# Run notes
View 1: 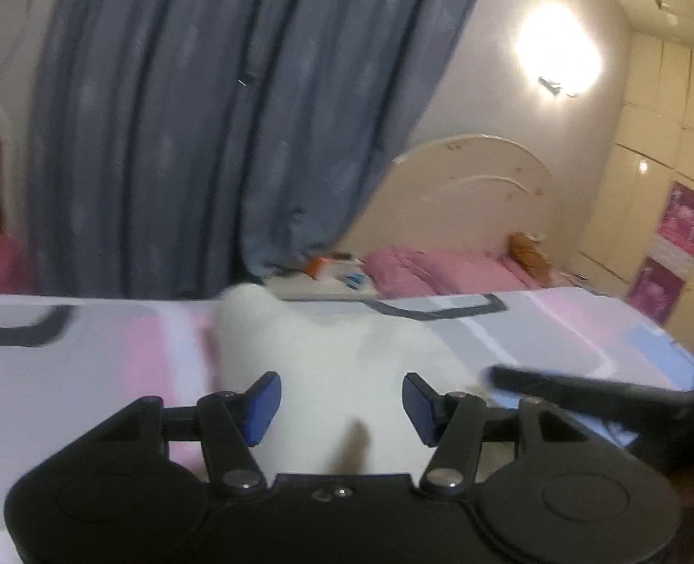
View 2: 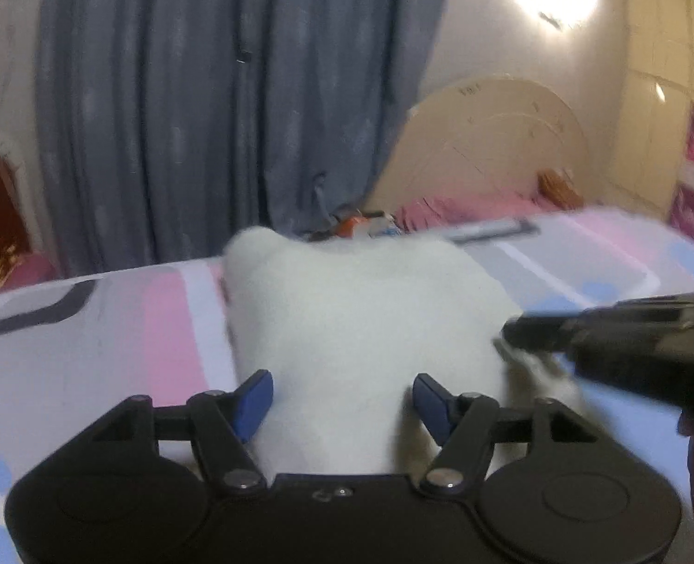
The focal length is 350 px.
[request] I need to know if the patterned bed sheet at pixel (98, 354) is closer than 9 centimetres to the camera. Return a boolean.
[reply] false
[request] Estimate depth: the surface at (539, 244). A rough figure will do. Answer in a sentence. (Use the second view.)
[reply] The surface at (539, 244) sits about 40 centimetres away.
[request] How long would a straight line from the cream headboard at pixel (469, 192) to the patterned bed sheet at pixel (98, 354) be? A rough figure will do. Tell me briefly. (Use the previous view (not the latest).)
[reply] Somewhere around 163 centimetres.
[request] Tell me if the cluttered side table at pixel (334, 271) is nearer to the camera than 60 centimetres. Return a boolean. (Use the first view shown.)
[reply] false
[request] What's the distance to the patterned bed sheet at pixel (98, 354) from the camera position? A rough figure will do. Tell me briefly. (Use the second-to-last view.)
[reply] Around 21 centimetres.
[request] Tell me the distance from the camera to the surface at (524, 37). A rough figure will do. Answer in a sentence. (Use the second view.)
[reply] That's 120 centimetres.
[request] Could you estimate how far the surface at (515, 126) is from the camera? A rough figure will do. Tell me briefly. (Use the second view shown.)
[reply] Estimated at 143 centimetres.
